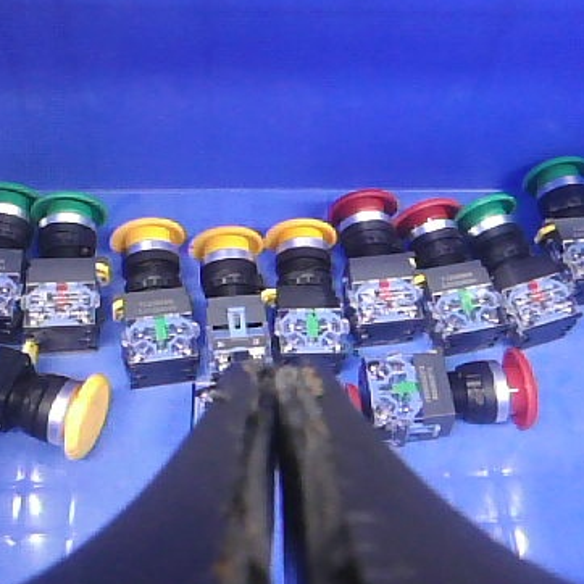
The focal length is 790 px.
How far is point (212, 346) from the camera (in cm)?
36.7
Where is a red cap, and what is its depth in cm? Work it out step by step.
Pixel: (379, 200)
Endpoints: (330, 210), (396, 198)
Size in pixels = sqrt((396 - 330)**2 + (210 - 198)**2) = 67 px
Actual size ~ 3.5 cm
Distance from the camera = focal length * actual size / size in pixels = 790 * 3.5 / 67 = 41.3 cm
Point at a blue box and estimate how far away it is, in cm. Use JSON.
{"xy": [212, 87], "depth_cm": 38.6}
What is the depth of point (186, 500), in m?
0.076
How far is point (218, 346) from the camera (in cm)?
36.6
